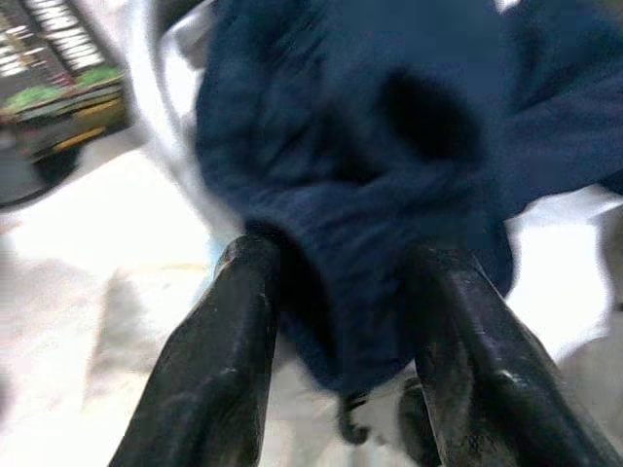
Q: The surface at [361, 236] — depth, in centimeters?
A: Approximately 8.7 cm.
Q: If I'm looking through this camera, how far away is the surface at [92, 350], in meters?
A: It's 0.688 m away.
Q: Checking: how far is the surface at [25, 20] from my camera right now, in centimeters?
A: Its depth is about 63.4 cm.
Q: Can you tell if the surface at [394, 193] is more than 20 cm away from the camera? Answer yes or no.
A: No.
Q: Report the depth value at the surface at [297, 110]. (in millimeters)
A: Estimated at 126 mm.
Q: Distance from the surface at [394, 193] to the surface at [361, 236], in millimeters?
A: I get 15 mm.
